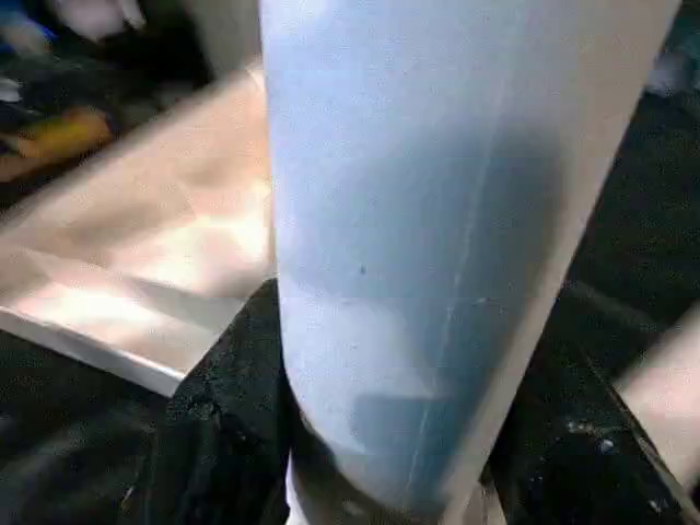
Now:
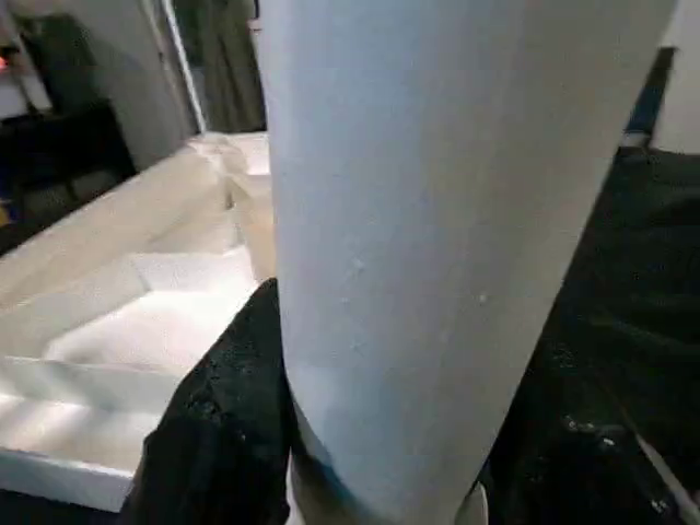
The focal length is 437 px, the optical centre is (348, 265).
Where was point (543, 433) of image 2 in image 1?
on the gripper
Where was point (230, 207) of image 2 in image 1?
hidden
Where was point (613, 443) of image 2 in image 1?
on the gripper
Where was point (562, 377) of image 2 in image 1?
on the gripper
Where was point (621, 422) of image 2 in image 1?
on the gripper
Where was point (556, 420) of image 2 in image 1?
on the gripper
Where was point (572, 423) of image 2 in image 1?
on the gripper
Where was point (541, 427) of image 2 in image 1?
on the gripper
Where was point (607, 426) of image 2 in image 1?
on the gripper
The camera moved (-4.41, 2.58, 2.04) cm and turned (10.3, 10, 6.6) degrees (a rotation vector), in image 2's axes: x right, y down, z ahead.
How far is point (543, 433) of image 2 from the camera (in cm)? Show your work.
Same point in image 1: it moves with the camera, so can't triangulate
Estimated depth ~ 6.6 cm
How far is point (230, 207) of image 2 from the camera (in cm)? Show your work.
Same point in image 1: hidden, so can't triangulate
Estimated depth ~ 44.5 cm
